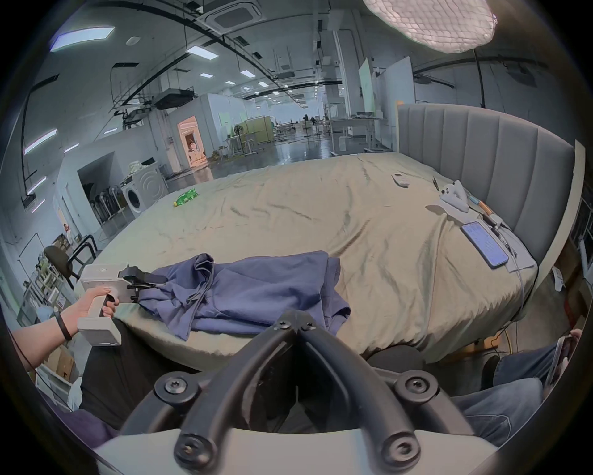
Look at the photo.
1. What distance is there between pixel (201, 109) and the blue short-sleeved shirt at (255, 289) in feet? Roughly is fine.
26 feet
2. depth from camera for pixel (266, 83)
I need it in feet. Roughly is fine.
17 feet
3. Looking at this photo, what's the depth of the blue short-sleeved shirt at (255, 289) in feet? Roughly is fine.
1 foot
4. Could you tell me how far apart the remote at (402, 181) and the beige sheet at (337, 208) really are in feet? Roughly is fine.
1 foot
